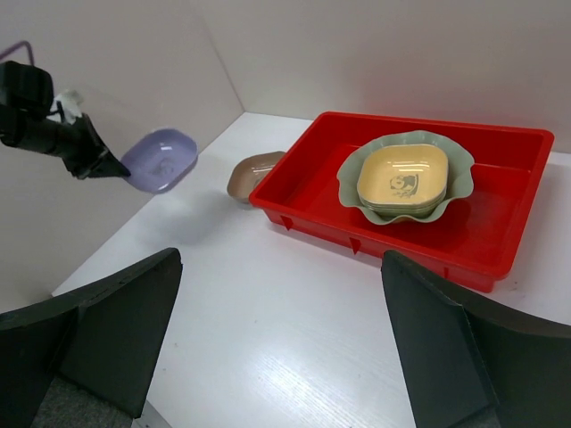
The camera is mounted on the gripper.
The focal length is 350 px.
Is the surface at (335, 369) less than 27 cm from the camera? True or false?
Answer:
False
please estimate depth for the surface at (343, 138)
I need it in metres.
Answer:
0.789 m
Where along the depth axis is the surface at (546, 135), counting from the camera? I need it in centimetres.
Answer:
53.2 cm
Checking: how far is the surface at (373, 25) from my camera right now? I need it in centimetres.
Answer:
62.7 cm
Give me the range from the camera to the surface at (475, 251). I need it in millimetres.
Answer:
522 mm
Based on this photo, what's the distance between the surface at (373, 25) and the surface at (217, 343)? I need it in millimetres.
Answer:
612 mm
